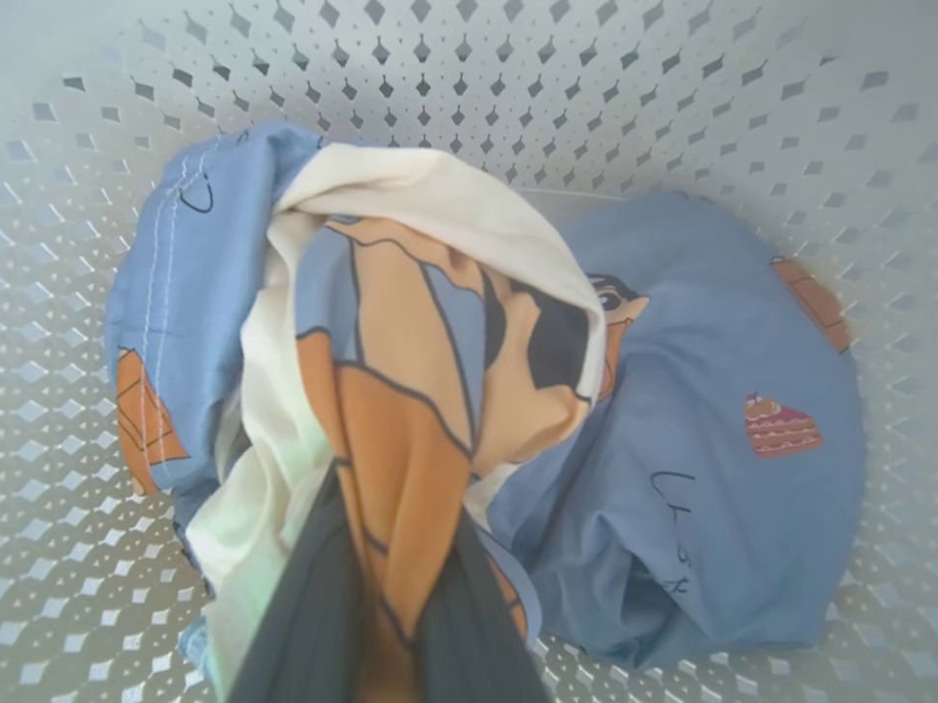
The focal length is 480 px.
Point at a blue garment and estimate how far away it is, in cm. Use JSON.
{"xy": [673, 523], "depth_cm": 13.3}
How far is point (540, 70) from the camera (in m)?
0.131
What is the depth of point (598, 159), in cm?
16.1
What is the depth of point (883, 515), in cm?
11.7
